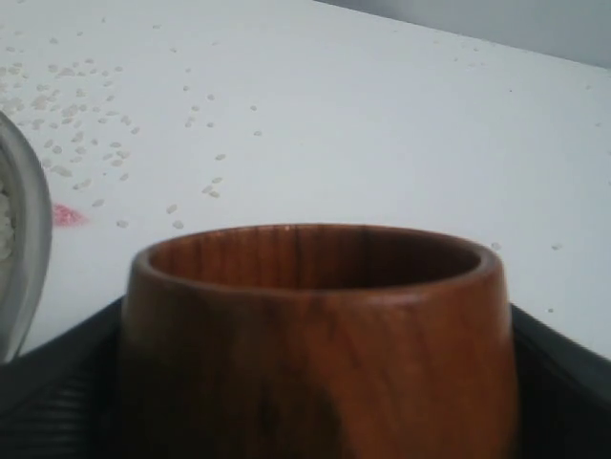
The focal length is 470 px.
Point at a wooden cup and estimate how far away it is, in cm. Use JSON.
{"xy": [314, 335], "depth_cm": 6.5}
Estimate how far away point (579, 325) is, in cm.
19.2
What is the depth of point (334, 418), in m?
0.064
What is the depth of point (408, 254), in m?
0.125
